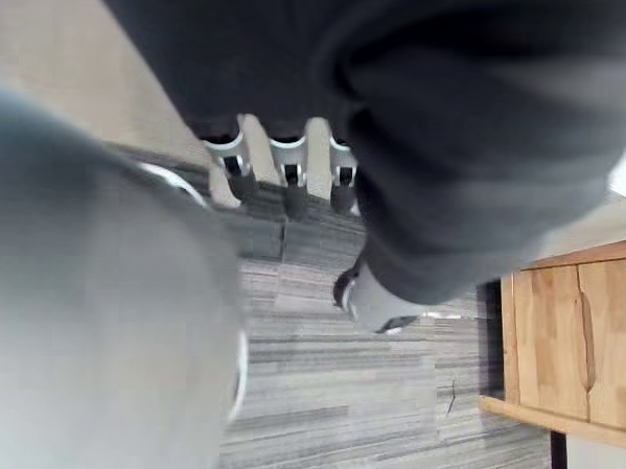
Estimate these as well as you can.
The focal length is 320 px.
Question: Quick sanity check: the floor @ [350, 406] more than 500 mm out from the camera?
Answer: yes

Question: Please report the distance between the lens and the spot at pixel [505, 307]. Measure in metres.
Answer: ~0.875 m

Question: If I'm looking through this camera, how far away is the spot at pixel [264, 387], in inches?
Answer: ~23.0 in

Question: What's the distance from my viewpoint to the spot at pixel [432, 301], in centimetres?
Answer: ~8.4 cm

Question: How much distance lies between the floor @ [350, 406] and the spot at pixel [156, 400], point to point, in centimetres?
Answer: ~65.7 cm

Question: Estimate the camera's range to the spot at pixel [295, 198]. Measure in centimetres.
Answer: ~17.7 cm

